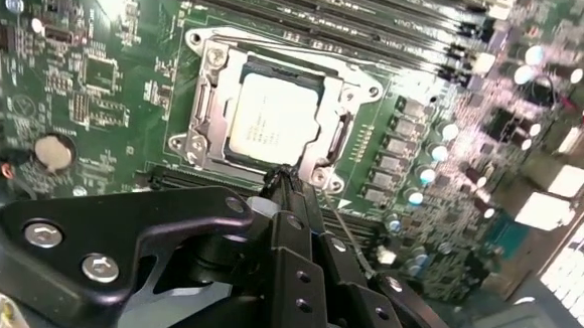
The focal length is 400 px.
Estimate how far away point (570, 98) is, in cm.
20.6
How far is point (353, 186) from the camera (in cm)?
23.6
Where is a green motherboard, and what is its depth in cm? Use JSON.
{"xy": [454, 73], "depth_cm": 19.4}
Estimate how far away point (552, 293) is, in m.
0.209
